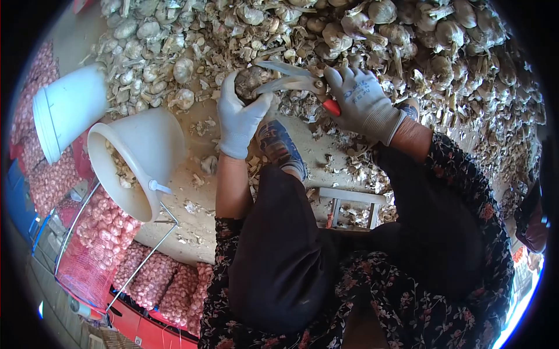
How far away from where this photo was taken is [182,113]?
18.53 inches

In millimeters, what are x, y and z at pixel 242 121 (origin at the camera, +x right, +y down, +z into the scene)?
(-57, -89, 255)

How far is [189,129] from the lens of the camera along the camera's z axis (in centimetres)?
50.7

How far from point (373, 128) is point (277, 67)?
0.172 meters

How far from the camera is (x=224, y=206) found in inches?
12.16

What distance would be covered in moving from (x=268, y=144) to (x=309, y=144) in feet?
0.390

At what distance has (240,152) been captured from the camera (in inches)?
11.42

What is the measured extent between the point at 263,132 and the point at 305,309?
412mm

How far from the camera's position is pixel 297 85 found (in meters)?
0.242

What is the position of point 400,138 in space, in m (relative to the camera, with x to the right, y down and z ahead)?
(0.173, -0.060, 0.211)

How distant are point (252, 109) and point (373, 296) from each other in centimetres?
29.4

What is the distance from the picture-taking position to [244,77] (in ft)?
0.789

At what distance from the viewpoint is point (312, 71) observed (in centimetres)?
34.5

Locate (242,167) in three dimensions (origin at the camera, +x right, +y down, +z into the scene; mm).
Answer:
(-65, -22, 306)

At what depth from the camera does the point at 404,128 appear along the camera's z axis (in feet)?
0.669

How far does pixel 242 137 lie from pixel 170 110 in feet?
1.287

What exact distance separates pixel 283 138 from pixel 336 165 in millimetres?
189

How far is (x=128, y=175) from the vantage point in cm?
36.7
